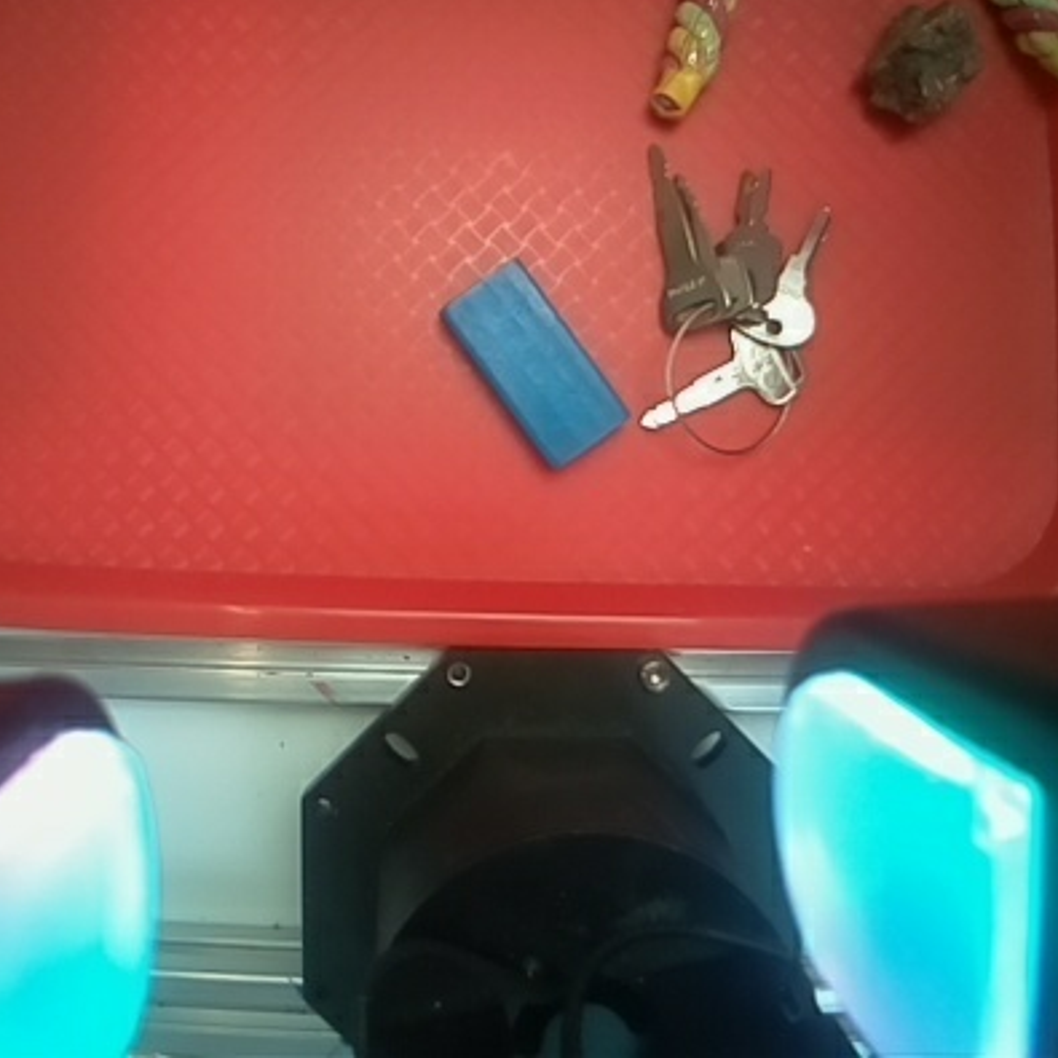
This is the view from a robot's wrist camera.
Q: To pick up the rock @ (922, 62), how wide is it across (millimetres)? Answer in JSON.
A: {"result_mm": 38}
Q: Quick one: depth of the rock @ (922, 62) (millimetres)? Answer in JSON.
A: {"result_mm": 273}
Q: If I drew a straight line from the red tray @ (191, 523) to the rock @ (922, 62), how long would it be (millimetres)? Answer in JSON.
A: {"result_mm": 278}
